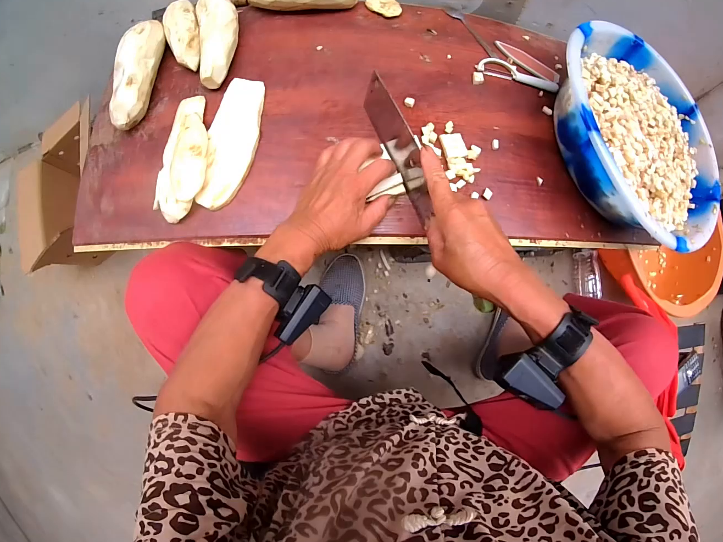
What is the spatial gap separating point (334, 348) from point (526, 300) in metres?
0.365

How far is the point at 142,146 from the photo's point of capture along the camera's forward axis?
15.27 inches

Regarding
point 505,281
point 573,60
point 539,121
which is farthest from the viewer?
point 539,121

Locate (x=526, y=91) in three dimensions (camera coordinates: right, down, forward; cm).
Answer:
(25.4, -28.7, 43.2)

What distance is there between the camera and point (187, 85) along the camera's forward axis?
39.3 cm

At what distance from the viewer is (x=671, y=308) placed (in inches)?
20.28

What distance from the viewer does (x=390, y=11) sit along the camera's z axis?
409mm

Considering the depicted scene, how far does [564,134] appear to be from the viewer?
38.8 cm

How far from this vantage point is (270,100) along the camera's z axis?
40.1cm

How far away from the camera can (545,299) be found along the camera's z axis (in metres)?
0.254

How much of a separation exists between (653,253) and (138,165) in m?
1.241

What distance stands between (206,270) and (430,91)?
0.366m

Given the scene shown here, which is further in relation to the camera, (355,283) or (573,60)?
(355,283)

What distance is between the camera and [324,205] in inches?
13.50

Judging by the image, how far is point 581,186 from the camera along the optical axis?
40.3 cm

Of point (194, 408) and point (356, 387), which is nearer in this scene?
point (194, 408)

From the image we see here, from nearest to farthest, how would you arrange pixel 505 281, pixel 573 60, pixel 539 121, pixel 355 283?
pixel 505 281 → pixel 573 60 → pixel 539 121 → pixel 355 283

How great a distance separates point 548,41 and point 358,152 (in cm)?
45.6

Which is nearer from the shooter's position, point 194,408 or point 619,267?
point 194,408

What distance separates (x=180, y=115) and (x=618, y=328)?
58.9 centimetres

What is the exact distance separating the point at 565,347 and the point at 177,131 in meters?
0.496

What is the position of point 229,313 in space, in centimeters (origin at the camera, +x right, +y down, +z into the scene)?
(-11.5, 3.6, 27.7)

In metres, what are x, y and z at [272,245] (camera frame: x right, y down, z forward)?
(-0.088, -0.025, 0.327)
